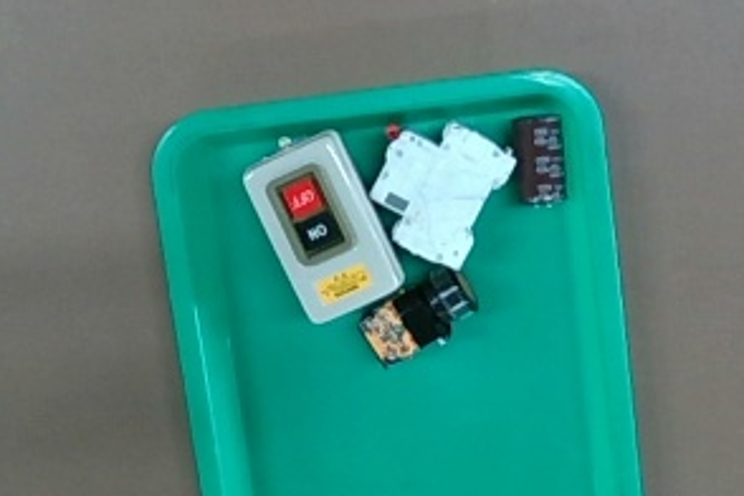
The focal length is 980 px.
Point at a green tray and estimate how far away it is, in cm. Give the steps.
Position in the image: (459, 484)
Edge pixels: (185, 383), (622, 332)
Size in pixels = √((622 − 185)² + (383 − 332)²) = 440 px
Physical size ≈ 26.0 cm
Distance = focal length × physical size / size in pixels = 980 × 26.0 / 440 = 57.9 cm
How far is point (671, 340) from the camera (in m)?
0.603
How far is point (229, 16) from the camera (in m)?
0.582
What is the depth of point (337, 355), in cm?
60.5
